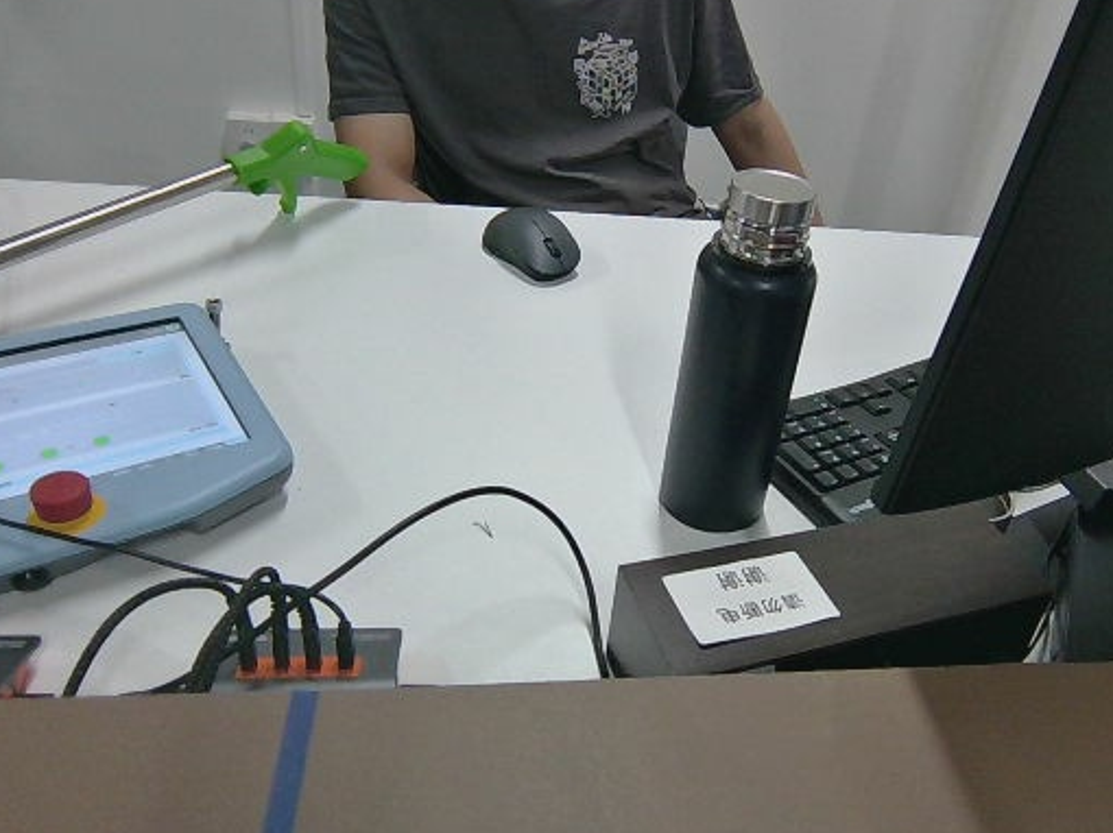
> In this image, is the bottle narrower than 13 cm? Reply YES or NO.
YES
> the depth at the bottle, in cm?
55.5 cm
> What is the length of the bottle at its widest or tallest, whichever is longer, in cm?
22.7 cm
